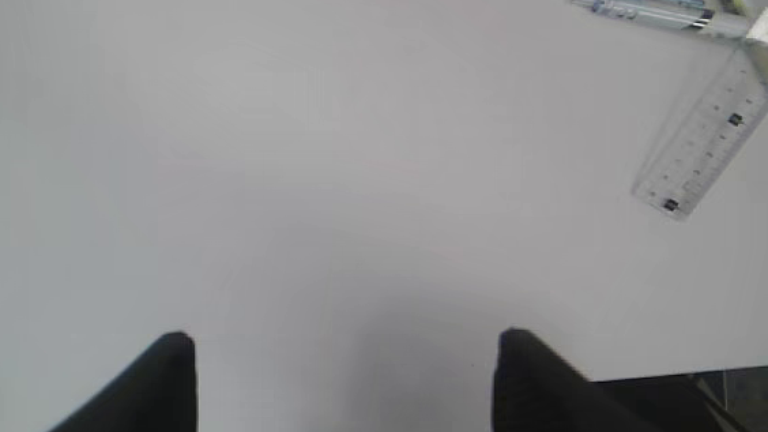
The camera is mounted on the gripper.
Q: find the forward offset of the ruler seen at (727, 115) from the fingertips along the gripper's axis
(A) 37.7 cm
(B) 7.8 cm
(C) 13.2 cm
(D) 22.3 cm
A: D
Q: What is the lateral distance, with direction, from the gripper tips to the ruler seen at (727, 115)?
(A) right: 18.9 cm
(B) left: 18.9 cm
A: A
